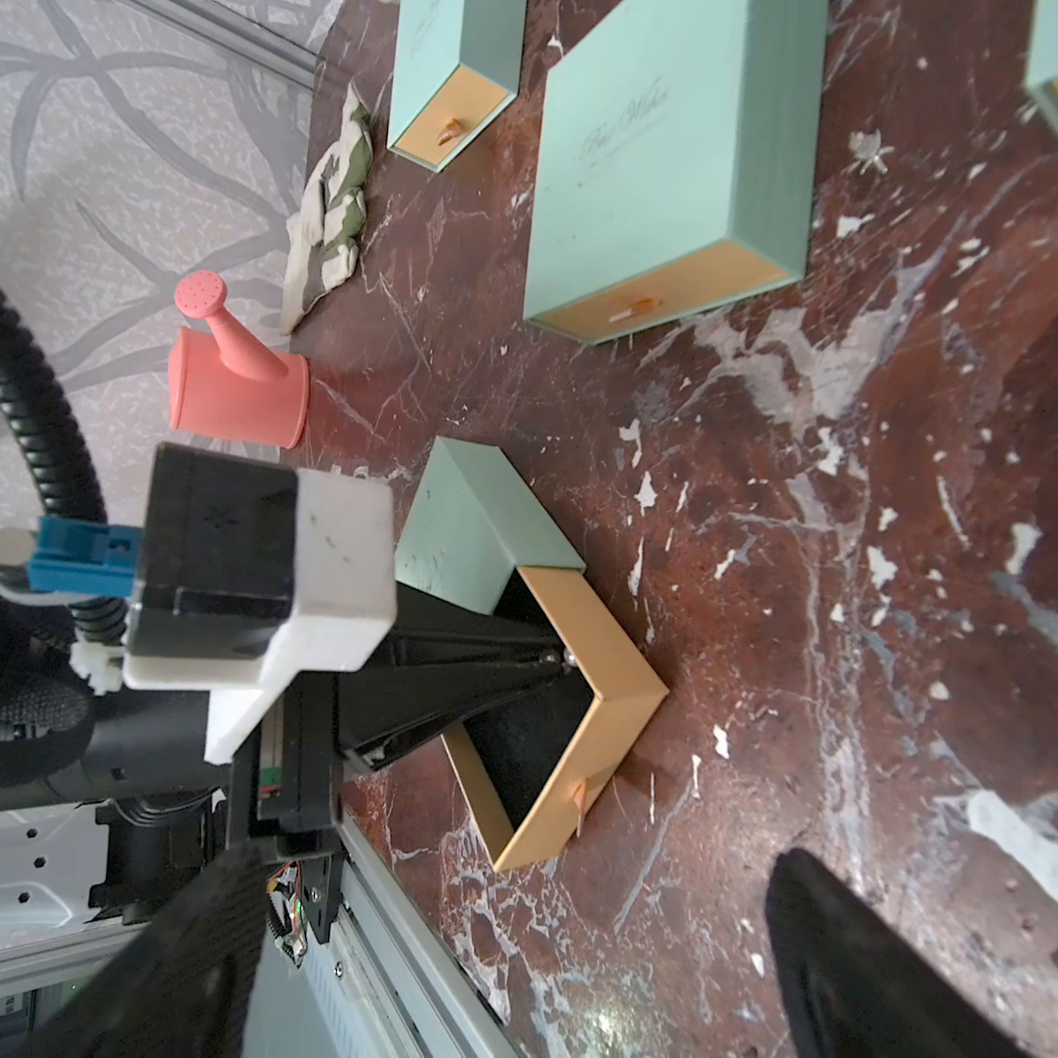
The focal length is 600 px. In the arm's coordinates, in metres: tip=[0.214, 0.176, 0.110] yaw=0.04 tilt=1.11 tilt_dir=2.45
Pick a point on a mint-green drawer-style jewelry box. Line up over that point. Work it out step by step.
Mint-green drawer-style jewelry box: at (679, 122)
Where the gripper would land: (851, 792)
Error right in the picture: about -0.010 m
Error up in the picture: about 0.170 m
Picture right, in the arm's axes = (cos(yaw), sin(yaw)) = (cos(0.04), sin(0.04)) = (0.999, 0.040)
Picture up, in the arm's axes = (-sin(yaw), cos(yaw)) = (-0.040, 0.999)
Move = error right * picture right + error up * picture up = -0.010 * (0.999, 0.040) + 0.170 * (-0.040, 0.999) = (-0.017, 0.169) m
Target = tip + move = (0.214, 0.176) + (-0.017, 0.169) = (0.197, 0.345) m
Length of the move = sqrt((-0.017)^2 + 0.169^2) = 0.170 m
Lined up to begin with (within 0.02 m)? 0.170 >= 0.02, so no
